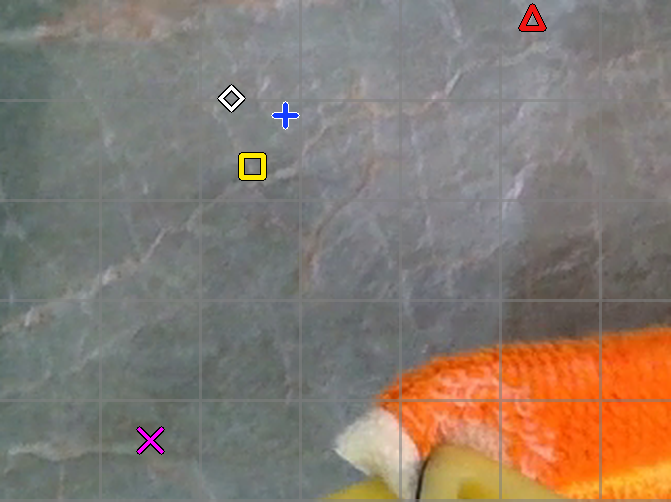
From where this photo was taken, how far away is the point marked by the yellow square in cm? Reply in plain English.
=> The point marked by the yellow square is at a depth of 16.3 cm.
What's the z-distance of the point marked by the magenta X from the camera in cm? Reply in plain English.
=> Relative to the camera, the point marked by the magenta X sits at a depth of 16.4 cm.
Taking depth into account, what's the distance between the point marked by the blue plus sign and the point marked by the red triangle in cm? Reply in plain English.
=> The distance separating the point marked by the blue plus sign and the point marked by the red triangle is roughly 5.6 cm.
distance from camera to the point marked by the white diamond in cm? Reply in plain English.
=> Measured from the camera, the point marked by the white diamond is 16.2 cm away.
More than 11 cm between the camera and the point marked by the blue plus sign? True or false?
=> True.
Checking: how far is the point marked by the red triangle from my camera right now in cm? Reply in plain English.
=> The z-distance from the camera to the point marked by the red triangle is 16.6 cm.
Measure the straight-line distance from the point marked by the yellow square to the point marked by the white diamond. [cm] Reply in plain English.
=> The distance from the point marked by the yellow square to the point marked by the white diamond is 1.4 cm.
